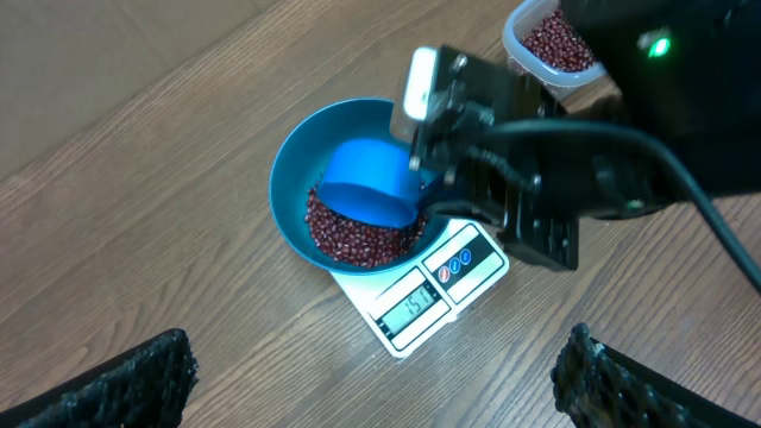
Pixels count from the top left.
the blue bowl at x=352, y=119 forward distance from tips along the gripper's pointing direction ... 314 millimeters
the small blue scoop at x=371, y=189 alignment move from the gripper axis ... 8 millimeters left / 39 millimeters down
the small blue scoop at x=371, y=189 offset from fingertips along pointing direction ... 198 millimeters
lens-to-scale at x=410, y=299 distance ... 387 millimeters
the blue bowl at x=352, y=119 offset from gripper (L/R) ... 29 millimeters left
